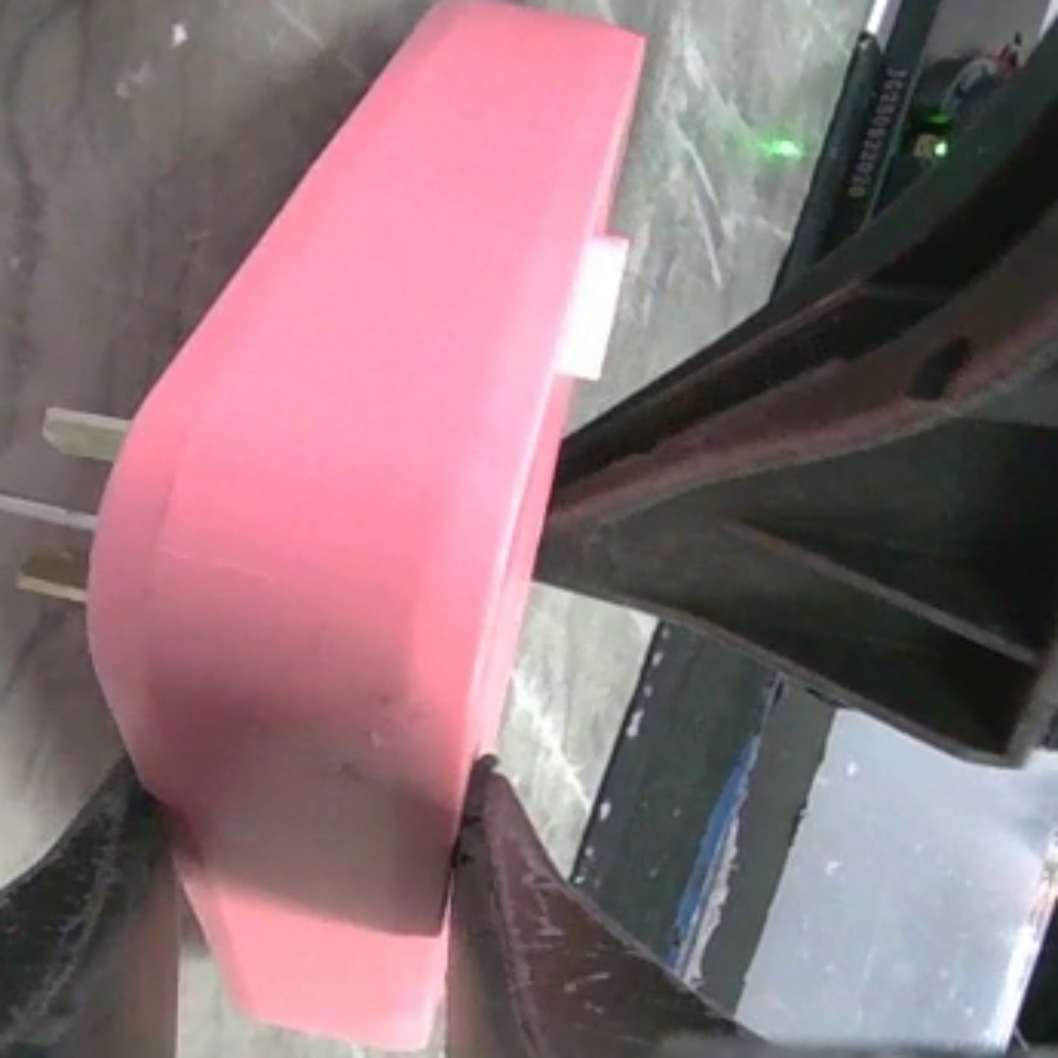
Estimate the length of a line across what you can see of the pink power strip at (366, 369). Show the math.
Actual size ~ 12.2 cm
Opposite edges: (217, 964), (459, 1)
Size in pixels = sqrt((459 - 217)**2 + (964 - 1)**2) = 993 px
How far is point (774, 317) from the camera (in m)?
0.187
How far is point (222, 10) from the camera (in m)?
0.172
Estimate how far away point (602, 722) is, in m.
0.293
